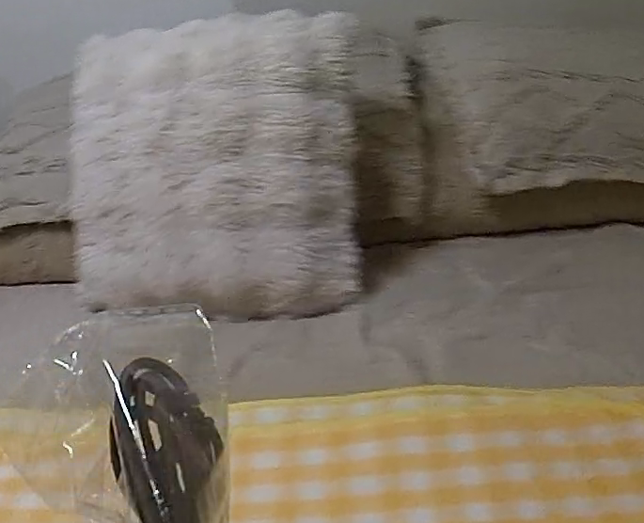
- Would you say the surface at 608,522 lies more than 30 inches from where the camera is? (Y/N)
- N.
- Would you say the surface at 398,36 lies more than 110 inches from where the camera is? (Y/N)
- N.
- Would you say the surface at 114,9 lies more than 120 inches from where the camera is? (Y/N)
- N.
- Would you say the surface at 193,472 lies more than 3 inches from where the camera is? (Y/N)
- Y.
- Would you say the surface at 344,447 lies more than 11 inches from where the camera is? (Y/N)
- Y.
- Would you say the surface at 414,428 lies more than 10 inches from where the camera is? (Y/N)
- Y.
